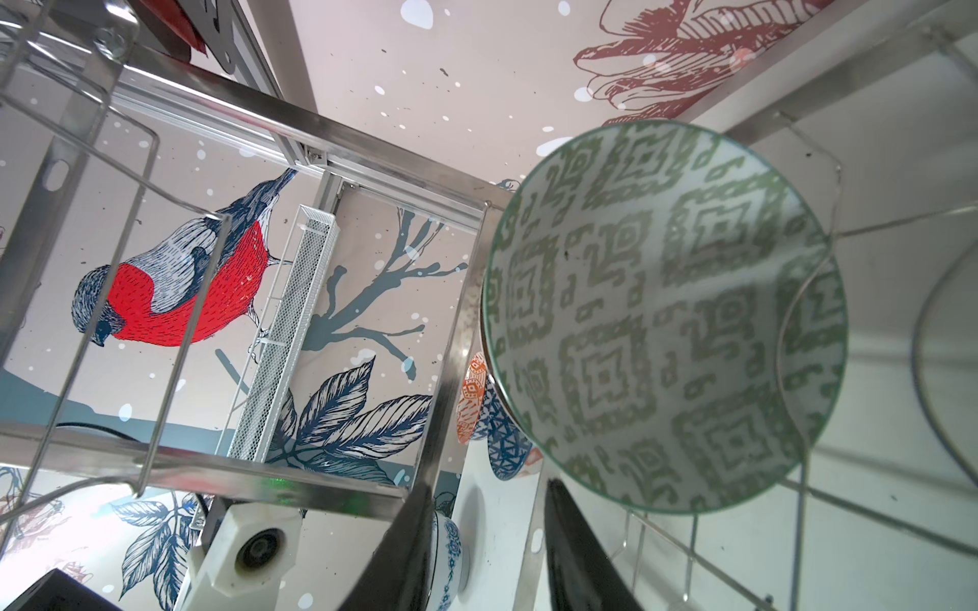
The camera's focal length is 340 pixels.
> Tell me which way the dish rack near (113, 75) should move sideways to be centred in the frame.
right
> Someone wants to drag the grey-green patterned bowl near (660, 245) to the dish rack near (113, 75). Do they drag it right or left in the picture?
left
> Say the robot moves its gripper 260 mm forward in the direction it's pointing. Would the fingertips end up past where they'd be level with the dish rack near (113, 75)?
yes
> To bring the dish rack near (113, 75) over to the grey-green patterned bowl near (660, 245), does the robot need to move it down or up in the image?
down
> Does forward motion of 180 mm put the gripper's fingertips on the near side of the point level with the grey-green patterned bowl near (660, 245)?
no
